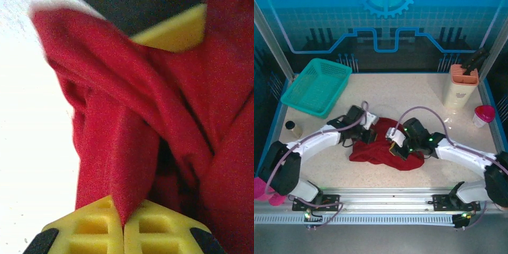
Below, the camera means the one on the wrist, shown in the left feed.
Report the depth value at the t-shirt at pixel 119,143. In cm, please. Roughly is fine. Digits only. 10
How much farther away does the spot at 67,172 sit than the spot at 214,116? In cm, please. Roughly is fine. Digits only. 9
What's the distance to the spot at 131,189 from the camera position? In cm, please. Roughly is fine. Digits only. 8
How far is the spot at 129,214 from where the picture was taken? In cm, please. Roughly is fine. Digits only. 7
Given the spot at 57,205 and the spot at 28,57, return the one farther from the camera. spot at 28,57
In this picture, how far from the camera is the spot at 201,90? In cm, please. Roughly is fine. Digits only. 12
